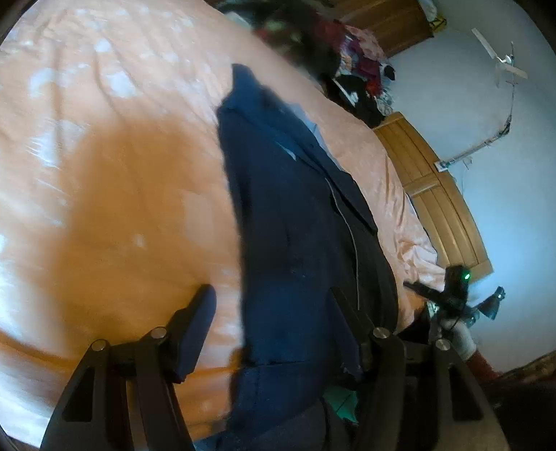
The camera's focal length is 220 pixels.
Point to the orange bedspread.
x=106, y=180
